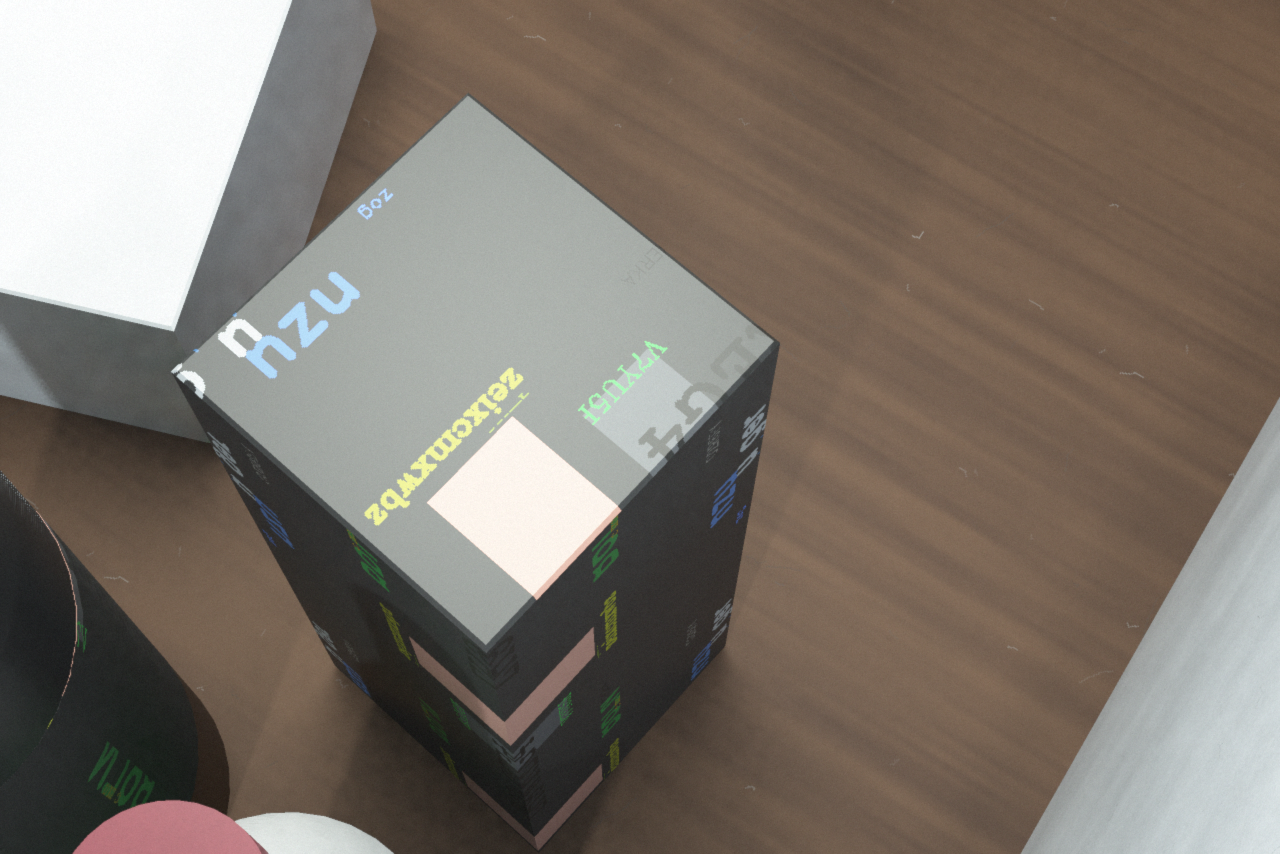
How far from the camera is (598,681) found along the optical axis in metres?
0.403

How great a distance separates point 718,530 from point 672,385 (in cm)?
7.8

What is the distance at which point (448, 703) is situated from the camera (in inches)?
15.57

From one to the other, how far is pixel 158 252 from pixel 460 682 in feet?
0.530

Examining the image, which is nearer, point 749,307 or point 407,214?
point 407,214

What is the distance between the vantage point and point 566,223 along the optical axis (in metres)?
0.337

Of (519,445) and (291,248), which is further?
(291,248)

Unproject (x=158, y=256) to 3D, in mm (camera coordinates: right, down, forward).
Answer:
(-114, -41, 466)

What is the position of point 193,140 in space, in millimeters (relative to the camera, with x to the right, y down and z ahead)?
(-109, -70, 478)

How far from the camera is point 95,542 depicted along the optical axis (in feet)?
1.720

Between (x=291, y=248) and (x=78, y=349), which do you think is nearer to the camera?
(x=78, y=349)

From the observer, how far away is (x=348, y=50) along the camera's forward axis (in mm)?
556

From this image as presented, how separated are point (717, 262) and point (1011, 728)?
0.153 metres

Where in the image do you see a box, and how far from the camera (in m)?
[497,460], 0.321 m

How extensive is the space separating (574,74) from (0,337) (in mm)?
183

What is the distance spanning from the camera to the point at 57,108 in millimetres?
481

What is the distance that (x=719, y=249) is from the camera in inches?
21.92

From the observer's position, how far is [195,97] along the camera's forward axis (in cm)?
48.2
